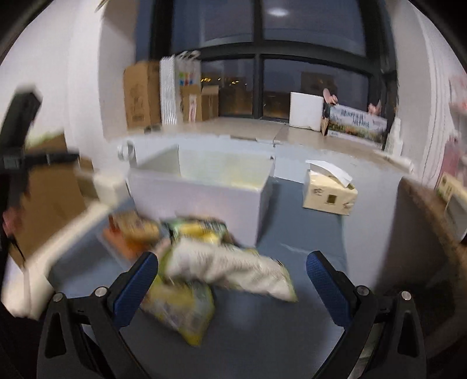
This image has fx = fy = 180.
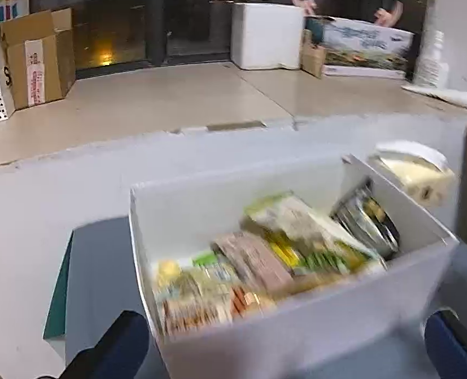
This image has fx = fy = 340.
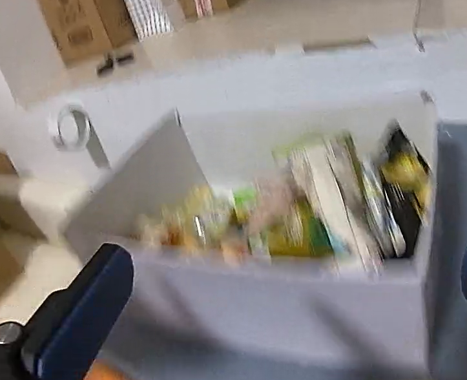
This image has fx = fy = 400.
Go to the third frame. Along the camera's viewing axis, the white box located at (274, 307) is 0.236 m out.
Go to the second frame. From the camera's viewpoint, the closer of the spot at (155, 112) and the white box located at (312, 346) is the white box located at (312, 346).
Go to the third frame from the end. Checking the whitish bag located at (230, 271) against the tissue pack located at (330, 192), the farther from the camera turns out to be the tissue pack.
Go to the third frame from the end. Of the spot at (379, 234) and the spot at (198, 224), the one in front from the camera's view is the spot at (198, 224).
